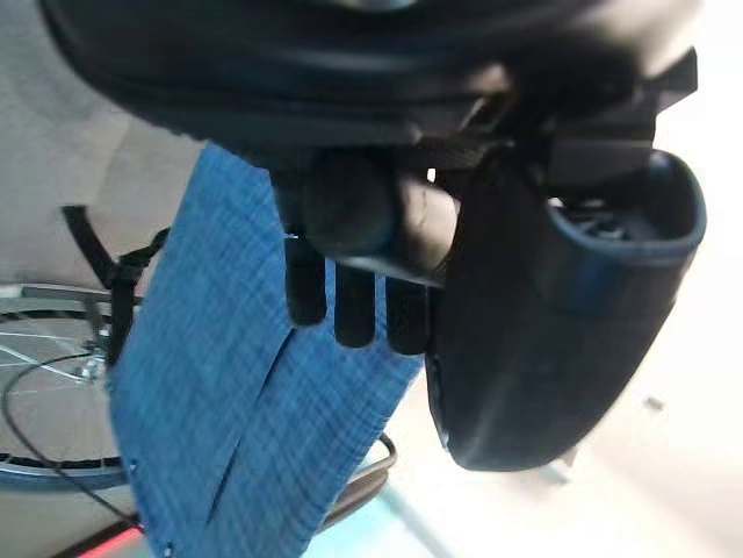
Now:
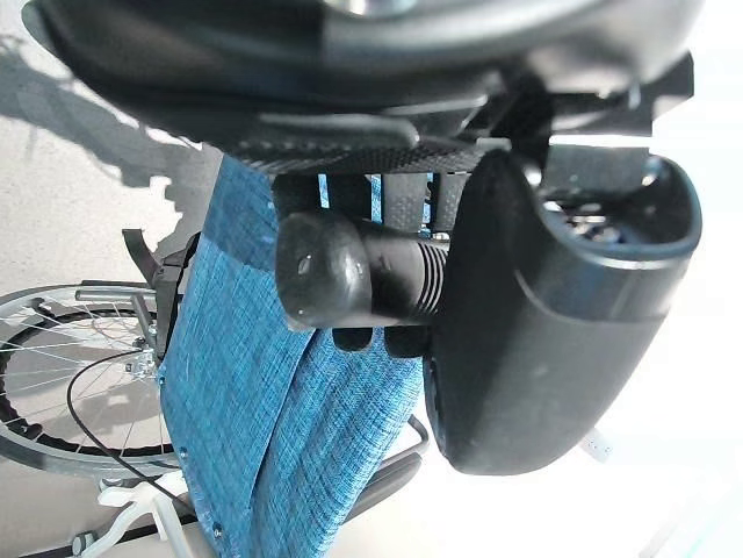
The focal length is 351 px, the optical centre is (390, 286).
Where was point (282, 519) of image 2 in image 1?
[249, 529]
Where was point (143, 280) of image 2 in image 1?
[94, 280]
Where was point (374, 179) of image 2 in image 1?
hidden
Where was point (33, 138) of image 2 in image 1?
out of view
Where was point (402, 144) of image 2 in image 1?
on the gripper
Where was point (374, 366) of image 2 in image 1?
[359, 359]
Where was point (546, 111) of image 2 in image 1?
on the gripper
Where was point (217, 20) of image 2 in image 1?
on the gripper
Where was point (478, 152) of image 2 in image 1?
on the gripper
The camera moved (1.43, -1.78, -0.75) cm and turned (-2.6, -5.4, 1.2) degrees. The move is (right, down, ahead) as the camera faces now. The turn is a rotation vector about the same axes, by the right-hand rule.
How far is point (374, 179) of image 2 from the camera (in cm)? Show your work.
Match in image 1: hidden, so can't triangulate
Estimated depth ≈ 13.8 cm
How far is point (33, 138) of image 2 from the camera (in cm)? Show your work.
Match in image 1: out of view, so can't triangulate
Estimated depth ≈ 52.9 cm
